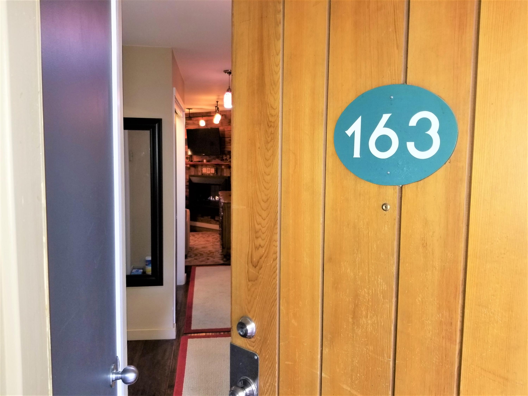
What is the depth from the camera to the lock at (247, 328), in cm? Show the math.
Edges: (246, 316), (246, 337)
Actual span parallel to the image plane ~ 6.1 cm
Span in the image = 337 - 316 = 21 px
Focal length ~ 400 px
Depth = focal length * actual span / span in the image = 400 * 6.1 / 21 = 116.2 cm
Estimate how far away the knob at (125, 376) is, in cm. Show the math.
Edges: (109, 375), (138, 375)
Actual span parallel to the image plane ~ 8.5 cm
Span in the image = 138 - 109 = 29 px
Depth = focal length * actual span / span in the image = 400 * 8.5 / 29 = 117.2 cm
